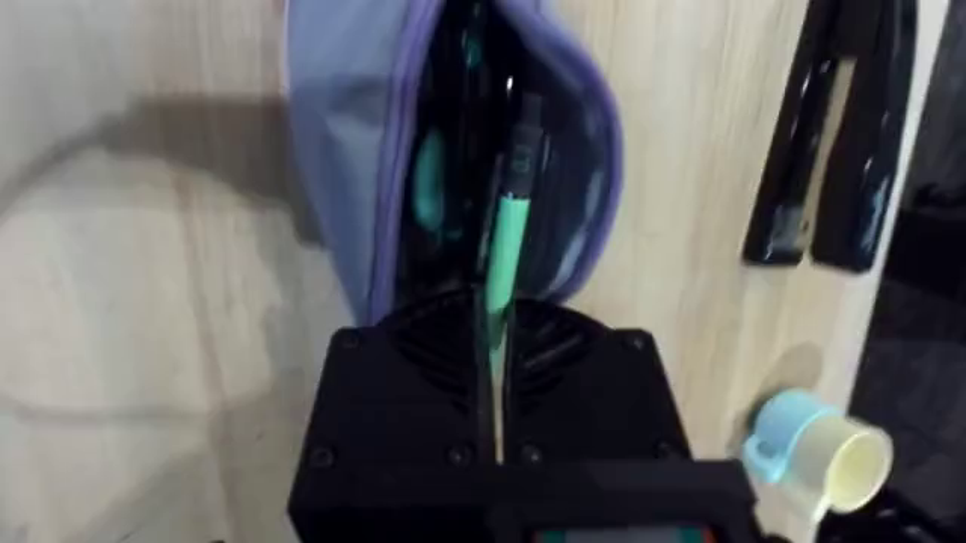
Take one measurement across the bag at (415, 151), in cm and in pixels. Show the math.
Physical span ≈ 11.8 cm
Edges: (297, 165), (620, 128)
Span in pixels = √((620 − 297)² + (165 − 128)²) = 325 px
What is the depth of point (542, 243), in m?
0.21
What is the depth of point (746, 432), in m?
0.41
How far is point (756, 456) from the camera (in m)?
0.38
